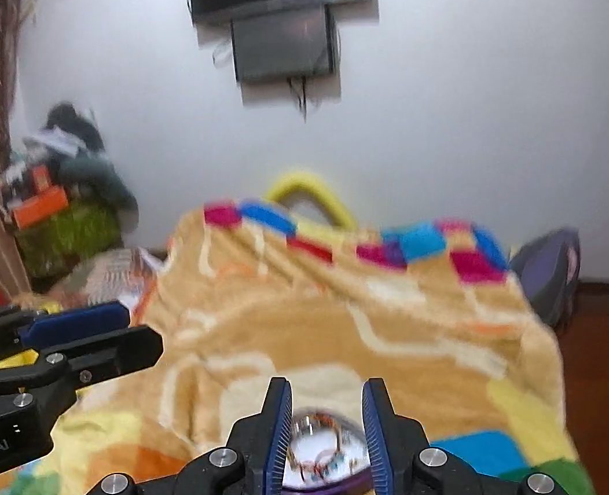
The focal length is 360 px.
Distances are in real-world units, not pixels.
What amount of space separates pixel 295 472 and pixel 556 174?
1.554 m

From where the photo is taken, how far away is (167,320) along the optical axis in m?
0.633

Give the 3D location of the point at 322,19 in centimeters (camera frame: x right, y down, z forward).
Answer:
(5.5, -87.5, 116.3)

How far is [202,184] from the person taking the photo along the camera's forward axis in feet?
5.394

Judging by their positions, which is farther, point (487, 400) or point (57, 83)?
point (57, 83)

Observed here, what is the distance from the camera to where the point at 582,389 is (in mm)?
905

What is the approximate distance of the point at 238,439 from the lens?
8.2cm

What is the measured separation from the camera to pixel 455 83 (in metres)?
1.212

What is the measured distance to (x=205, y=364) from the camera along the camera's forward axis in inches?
16.76

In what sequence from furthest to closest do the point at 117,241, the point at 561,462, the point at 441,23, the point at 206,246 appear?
1. the point at 117,241
2. the point at 441,23
3. the point at 206,246
4. the point at 561,462

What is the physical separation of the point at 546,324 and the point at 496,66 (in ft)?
3.404

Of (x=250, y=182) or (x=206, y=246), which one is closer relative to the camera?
(x=206, y=246)

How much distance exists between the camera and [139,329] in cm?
13.2

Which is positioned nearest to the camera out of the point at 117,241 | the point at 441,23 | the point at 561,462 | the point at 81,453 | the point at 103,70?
the point at 561,462

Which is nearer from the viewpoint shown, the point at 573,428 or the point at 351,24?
the point at 573,428

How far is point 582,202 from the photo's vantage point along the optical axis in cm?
124.8

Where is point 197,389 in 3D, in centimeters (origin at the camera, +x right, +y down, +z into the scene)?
(-12.8, 16.3, 38.2)

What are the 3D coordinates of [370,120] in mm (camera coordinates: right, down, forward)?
(258, -518, 1361)

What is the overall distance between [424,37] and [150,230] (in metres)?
1.605

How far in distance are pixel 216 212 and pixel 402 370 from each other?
0.571 metres

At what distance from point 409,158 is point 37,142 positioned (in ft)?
5.876

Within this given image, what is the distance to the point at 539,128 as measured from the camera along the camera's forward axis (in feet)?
3.888

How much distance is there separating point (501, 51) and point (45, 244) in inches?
85.03
